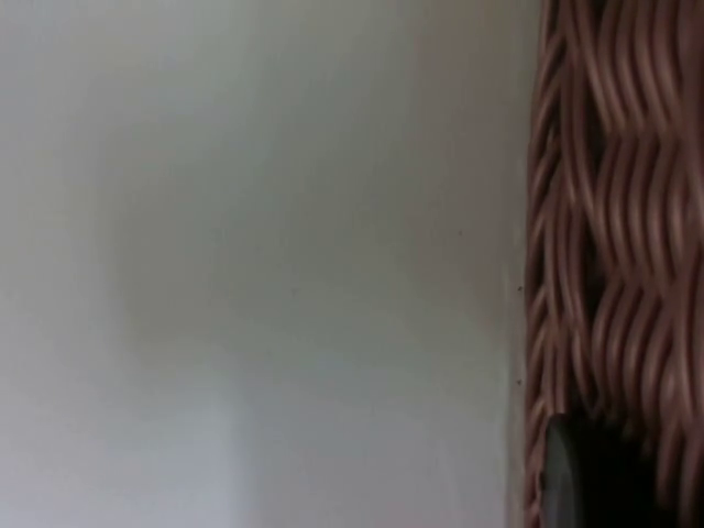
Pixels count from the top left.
Taking depth into account, what's the distance between the spot at pixel (195, 111) and the spot at pixel (441, 338)? Give it in millimeters. No need to be exact. Answer in JSON.
=> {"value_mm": 71}
I'd like the distance from the camera to the spot at pixel (441, 338). Give it in millimeters. No need to be exact. Answer in JSON.
=> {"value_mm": 150}
What's the 3D distance the spot at pixel (162, 188) to the spot at pixel (194, 446)? Give it in millimeters. No need to be exact. Answer in JSON.
=> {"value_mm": 50}
camera to the spot at pixel (194, 446) distance pls
Give it in millimeters. No need to be exact. Answer in JSON.
=> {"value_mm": 132}
What's the z-distance of the spot at pixel (44, 494) from the camera? Give it in millimeters. No need to be exact. Answer in JSON.
=> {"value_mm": 123}
Give the depth of the spot at pixel (36, 239) relative to the camera. Give it in millimeters. No need to be exact. Answer in JSON.
=> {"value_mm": 114}
